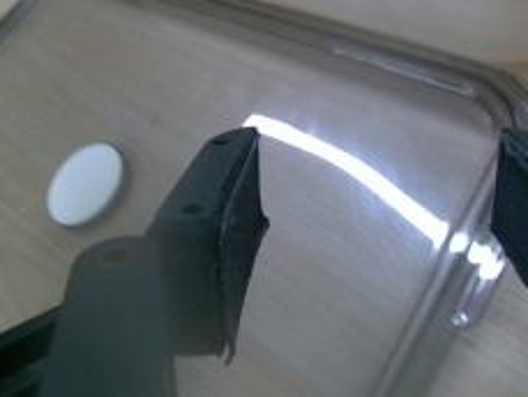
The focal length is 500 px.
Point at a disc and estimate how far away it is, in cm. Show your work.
Location: (84, 183)
Endpoints: (53, 217), (117, 153)
Apparent size = sqrt((117 - 53)^2 + (217 - 153)^2) = 91 px
Actual size: about 3.4 cm
Depth = focal length * actual size / apparent size = 500 * 3.4 / 91 = 18.7 cm
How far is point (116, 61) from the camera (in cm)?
24.2
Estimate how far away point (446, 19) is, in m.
0.161
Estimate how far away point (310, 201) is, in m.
0.170
